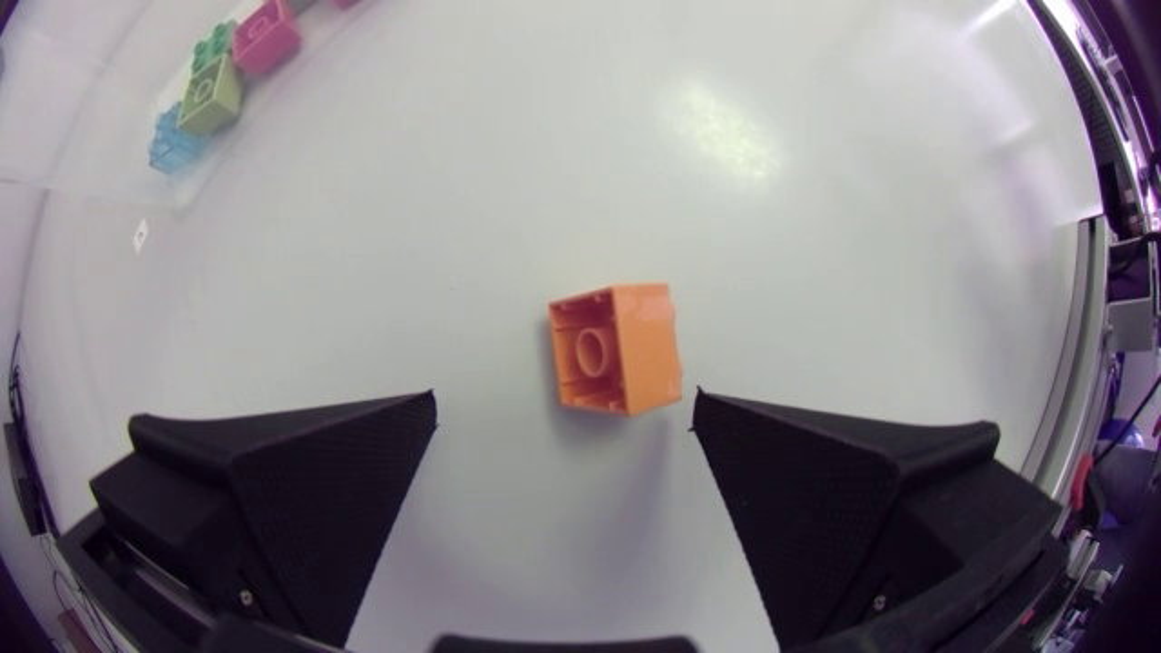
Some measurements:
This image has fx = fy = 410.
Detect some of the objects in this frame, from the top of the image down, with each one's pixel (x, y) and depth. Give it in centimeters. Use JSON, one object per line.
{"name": "pink toy block", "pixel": [271, 35], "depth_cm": 12.2}
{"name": "orange toy block", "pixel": [615, 349], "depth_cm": 10.2}

